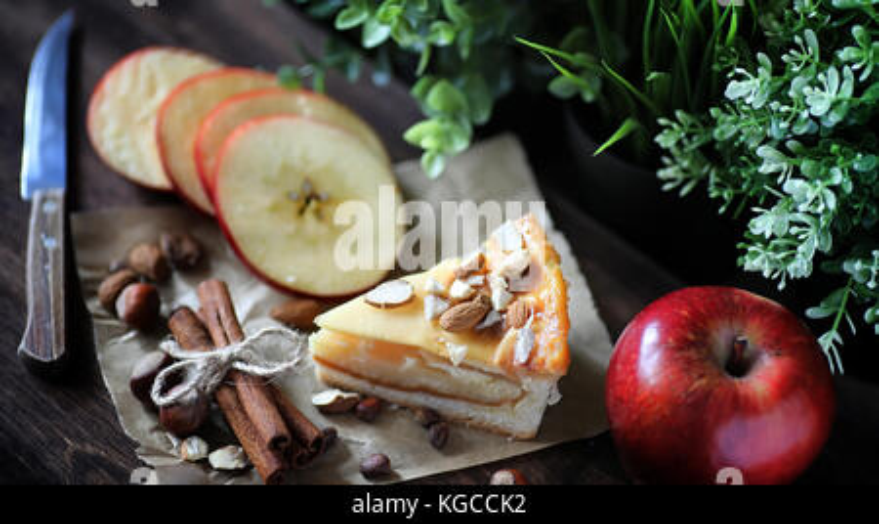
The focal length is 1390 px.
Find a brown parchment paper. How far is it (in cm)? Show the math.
Position in the image: (256, 304)
Opposite edges: (92, 319), (608, 347)
Size in pixels = sqrt((608 - 92)**2 + (347 - 319)**2) = 517 px
Actual size ~ 19.6 cm
Depth = focal length * actual size / size in pixels = 1390 * 19.6 / 517 = 52.7 cm
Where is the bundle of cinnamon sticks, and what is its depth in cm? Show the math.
Position in the image: (249, 393)
Opposite edges: (198, 288), (297, 468)
Size in pixels = sqrt((297 - 198)**2 + (468 - 288)**2) = 205 px
Actual size ~ 7.3 cm
Depth = focal length * actual size / size in pixels = 1390 * 7.3 / 205 = 49.5 cm
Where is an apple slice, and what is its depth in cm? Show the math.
Position in the image: (274, 106)
Opposite edges: (200, 130), (360, 118)
Size in pixels = sqrt((360 - 200)**2 + (130 - 118)**2) = 160 px
Actual size ~ 6.6 cm
Depth = focal length * actual size / size in pixels = 1390 * 6.6 / 160 = 57.3 cm
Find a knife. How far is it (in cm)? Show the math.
Position in the image: (45, 200)
Opposite edges: (41, 368), (61, 16)
Size in pixels = sqrt((61 - 41)**2 + (368 - 16)**2) = 353 px
Actual size ~ 13.8 cm
Depth = focal length * actual size / size in pixels = 1390 * 13.8 / 353 = 54.3 cm
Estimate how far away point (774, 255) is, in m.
0.470
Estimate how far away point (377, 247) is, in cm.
54.9
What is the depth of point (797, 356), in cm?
46.9
